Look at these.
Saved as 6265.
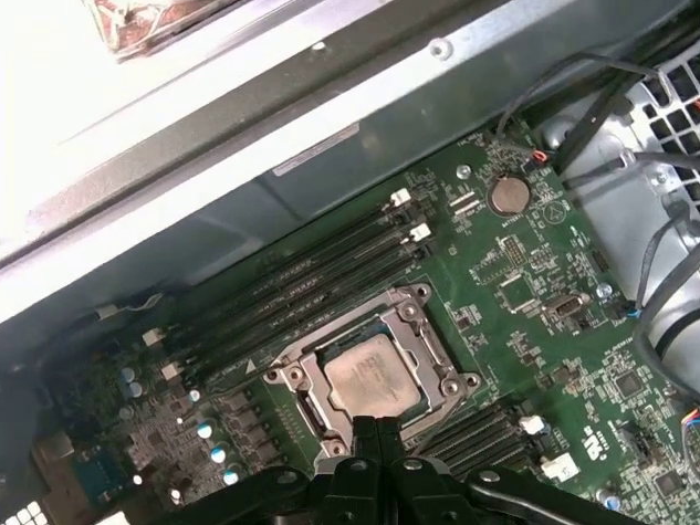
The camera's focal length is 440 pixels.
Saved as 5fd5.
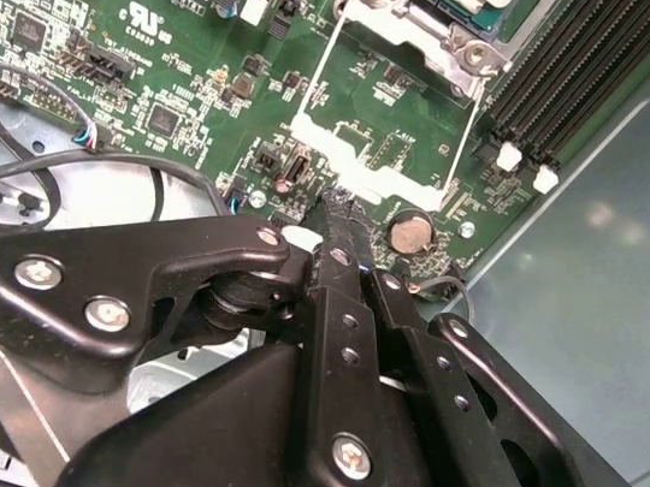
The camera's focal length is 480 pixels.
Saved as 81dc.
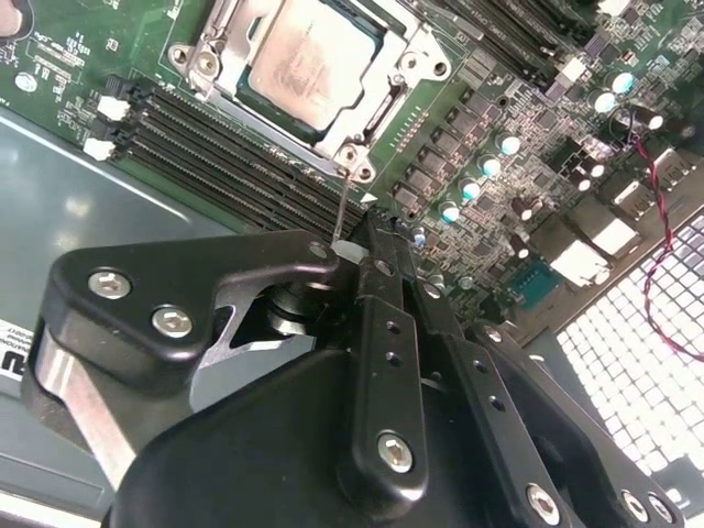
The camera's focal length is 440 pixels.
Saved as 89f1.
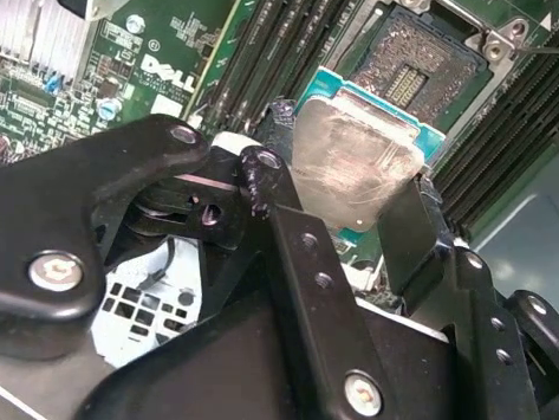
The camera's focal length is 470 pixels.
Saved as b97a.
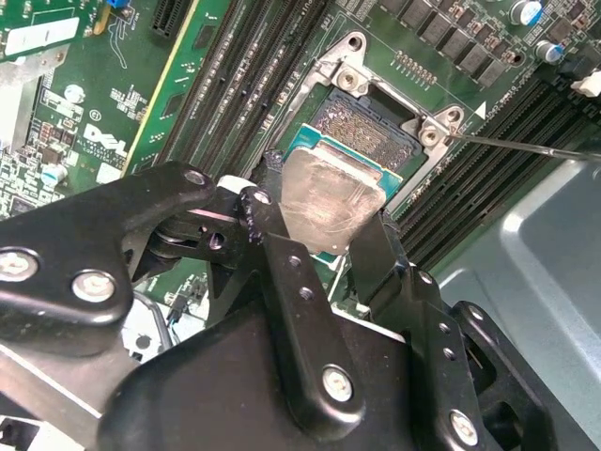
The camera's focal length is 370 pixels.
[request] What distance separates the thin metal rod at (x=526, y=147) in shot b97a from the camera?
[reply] approximately 17.4 centimeters
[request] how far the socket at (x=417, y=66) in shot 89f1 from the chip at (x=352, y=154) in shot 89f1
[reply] approximately 9.2 centimeters
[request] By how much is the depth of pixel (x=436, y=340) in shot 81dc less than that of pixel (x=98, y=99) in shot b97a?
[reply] 6.5 centimeters
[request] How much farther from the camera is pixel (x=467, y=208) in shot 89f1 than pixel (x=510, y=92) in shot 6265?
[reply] 4.6 centimeters
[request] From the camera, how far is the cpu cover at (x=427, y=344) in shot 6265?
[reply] approximately 23.3 centimeters
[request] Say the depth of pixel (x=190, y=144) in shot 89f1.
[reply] approximately 10.4 centimeters
